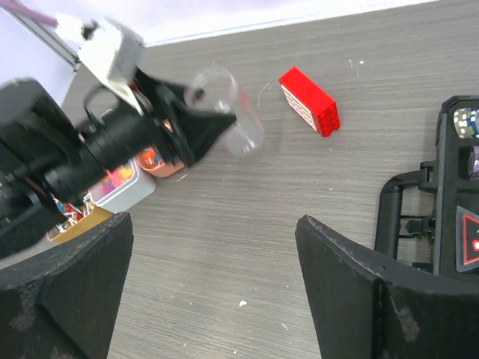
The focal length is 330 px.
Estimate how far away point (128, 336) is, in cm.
50.7
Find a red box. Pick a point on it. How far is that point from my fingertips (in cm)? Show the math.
Where the fingertips would meet: pixel (213, 223), depth ~ 14.9 cm
Red box: pixel (313, 104), depth ~ 45.4 cm
Ahead = object depth - fingertip depth = 45.4 - 14.9 = 30.5 cm
Right of the fingertips ~ 13.4 cm
Down from the fingertips ~ -13.0 cm
Straight-line distance = sqrt(ahead**2 + right**2 + down**2) = sqrt(30.5**2 + 13.4**2 + (-13.0)**2) = 35.8 cm
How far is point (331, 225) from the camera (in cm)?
44.5
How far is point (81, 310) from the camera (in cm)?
9.5
